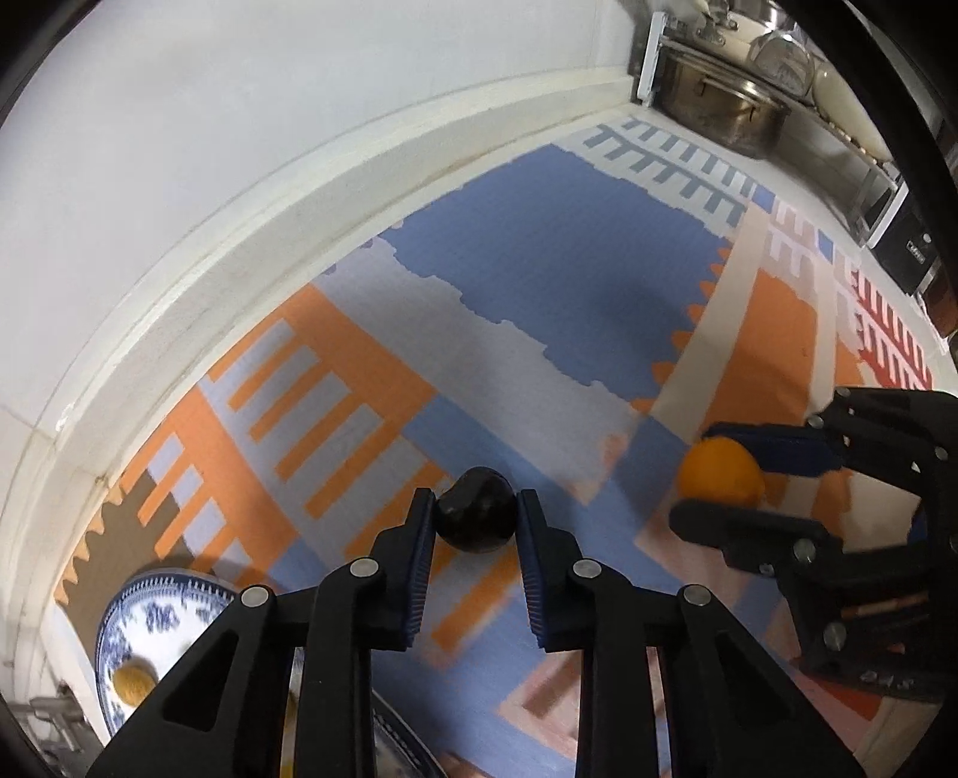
[request] From the camera's view, can you rule out the dark fruit at pixel [477, 508] being to the left of the small orange fruit at pixel [717, 471]?
[reply] no
[request] If the arm must approach the small orange fruit at pixel [717, 471] from the side without crossing over the dark fruit at pixel [477, 508] in the image, should it come from the left or right?
[reply] right
